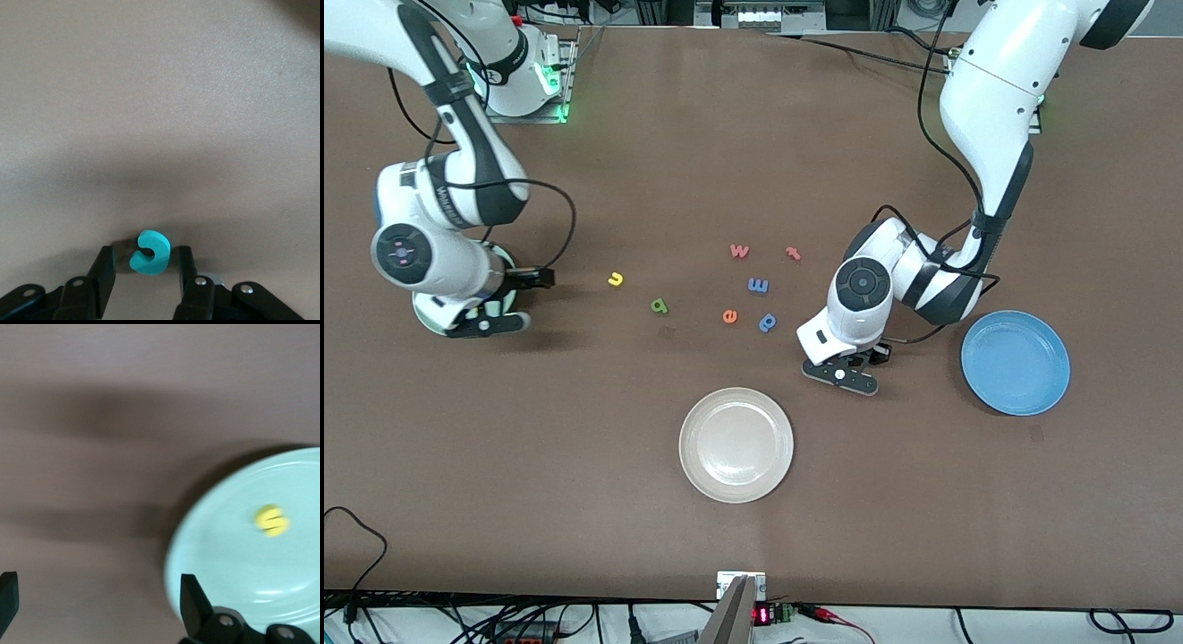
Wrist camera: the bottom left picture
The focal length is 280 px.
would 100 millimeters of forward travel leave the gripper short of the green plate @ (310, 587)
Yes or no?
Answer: no
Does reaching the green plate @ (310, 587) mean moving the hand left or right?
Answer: right
